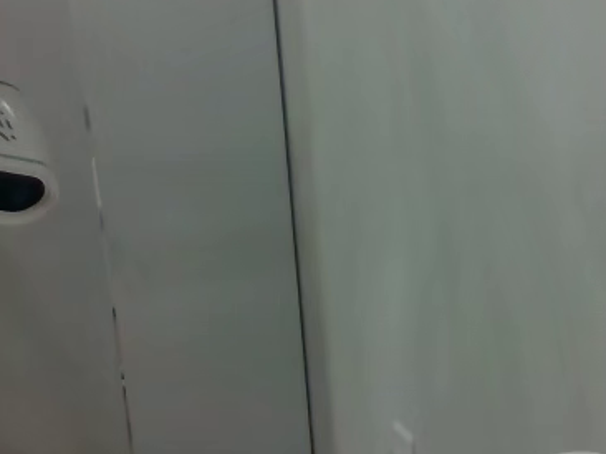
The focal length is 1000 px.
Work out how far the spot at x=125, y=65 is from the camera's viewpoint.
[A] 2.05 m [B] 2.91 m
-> A
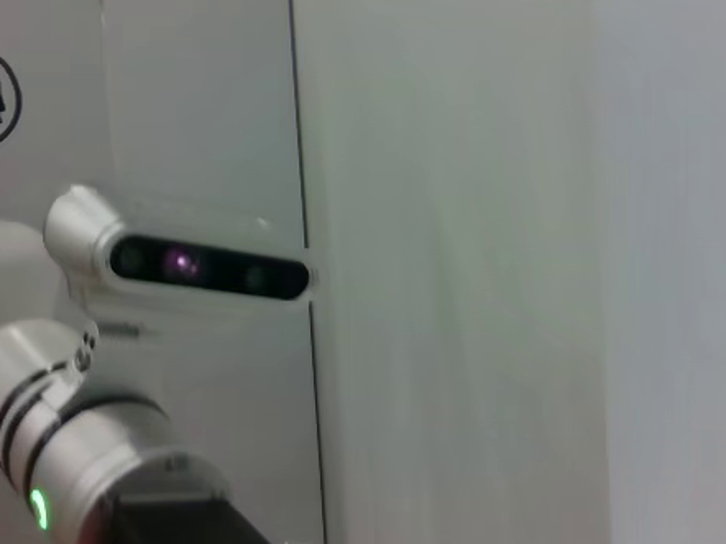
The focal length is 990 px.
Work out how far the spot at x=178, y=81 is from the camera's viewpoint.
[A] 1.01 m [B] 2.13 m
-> B
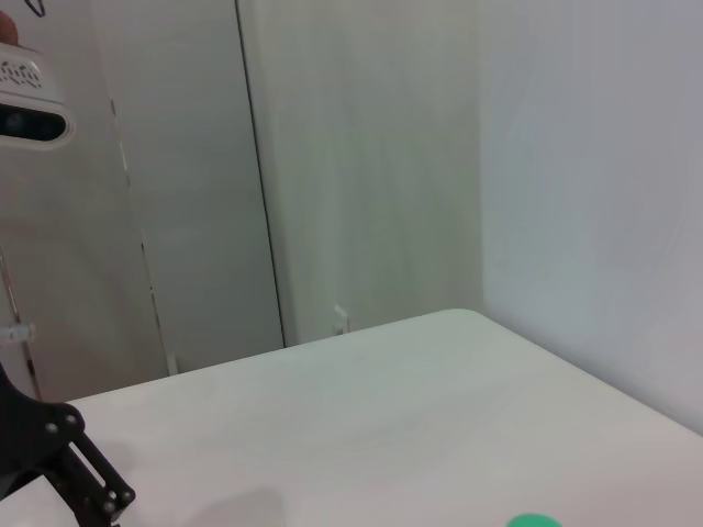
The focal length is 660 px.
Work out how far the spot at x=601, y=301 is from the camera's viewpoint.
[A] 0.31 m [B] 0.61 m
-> B
